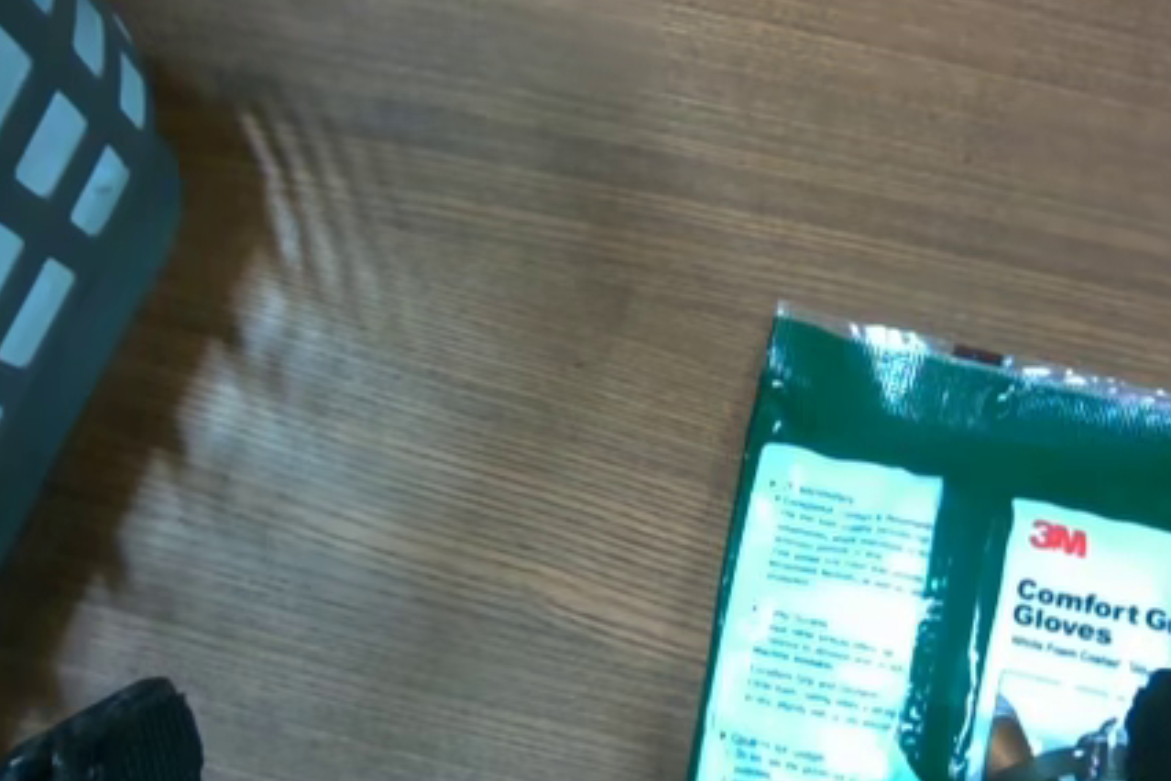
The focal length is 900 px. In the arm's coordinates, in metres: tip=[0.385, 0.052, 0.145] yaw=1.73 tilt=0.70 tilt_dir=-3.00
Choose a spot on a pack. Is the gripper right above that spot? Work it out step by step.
Pack: pixel (966, 658)
Going straight down, the gripper lands at: (650, 671)
Offset right in the image ≈ 0.084 m
Offset up in the image ≈ 0.004 m
Image right, in the arm's axes = (cos(yaw), sin(yaw)) = (cos(1.73), sin(1.73)) = (-0.159, 0.987)
Image up, in the arm's axes = (-sin(yaw), cos(yaw)) = (-0.987, -0.159)
Move = offset right × image right + offset up × image up = 0.084 × (-0.159, 0.987) + 0.004 × (-0.987, -0.159) = (-0.017, 0.082) m
Target = tip + move = (0.385, 0.052) + (-0.017, 0.082) = (0.368, 0.134) m
Length of the move = √((-0.017)² + 0.082²) = 0.084 m
Lined up (within 0.02 m)? 0.084 ≥ 0.02, so no
